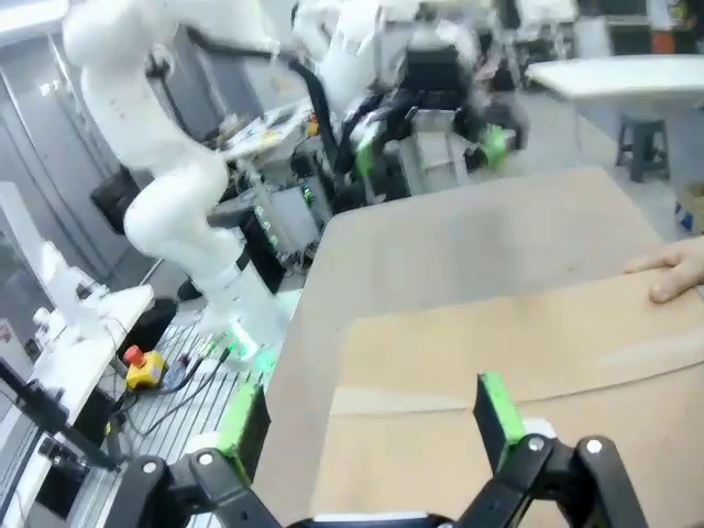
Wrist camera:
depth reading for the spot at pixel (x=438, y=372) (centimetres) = 31
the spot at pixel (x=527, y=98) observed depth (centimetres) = 361
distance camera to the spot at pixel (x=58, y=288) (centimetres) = 90
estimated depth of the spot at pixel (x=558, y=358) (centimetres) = 28
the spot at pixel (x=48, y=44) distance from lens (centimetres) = 215
